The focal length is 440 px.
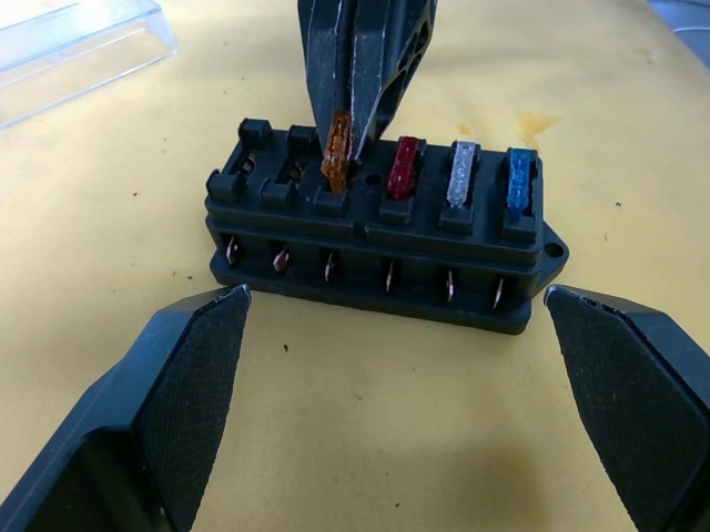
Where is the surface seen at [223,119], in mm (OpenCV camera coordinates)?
(-55, -65, 190)

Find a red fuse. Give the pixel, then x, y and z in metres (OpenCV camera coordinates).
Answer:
(403, 169), at (0.014, -0.026, 0.117)

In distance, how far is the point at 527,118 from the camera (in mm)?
177

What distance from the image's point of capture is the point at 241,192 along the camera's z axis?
123mm

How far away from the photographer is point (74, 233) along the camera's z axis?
15.8 centimetres

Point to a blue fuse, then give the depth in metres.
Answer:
(519,181), 0.114 metres

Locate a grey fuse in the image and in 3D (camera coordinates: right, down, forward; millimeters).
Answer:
[463,178], at (29, -23, 115)

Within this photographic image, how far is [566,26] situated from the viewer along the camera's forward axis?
219 mm

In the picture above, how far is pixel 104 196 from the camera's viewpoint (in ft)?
0.551

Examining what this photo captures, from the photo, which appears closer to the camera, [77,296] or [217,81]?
[77,296]

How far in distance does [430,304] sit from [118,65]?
209mm

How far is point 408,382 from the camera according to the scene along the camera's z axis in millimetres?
119

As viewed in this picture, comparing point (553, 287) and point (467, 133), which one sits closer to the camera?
point (553, 287)

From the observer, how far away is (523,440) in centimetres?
10.6

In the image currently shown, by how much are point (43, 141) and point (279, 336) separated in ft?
0.491

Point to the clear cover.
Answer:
(67,50)

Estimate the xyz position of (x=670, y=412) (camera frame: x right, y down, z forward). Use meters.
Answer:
(0.046, 0.020, 0.062)

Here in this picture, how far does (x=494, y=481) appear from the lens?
10.1 cm

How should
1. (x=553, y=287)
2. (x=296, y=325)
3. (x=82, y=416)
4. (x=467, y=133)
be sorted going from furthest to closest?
(x=467, y=133)
(x=296, y=325)
(x=553, y=287)
(x=82, y=416)

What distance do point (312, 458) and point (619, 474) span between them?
0.066 meters
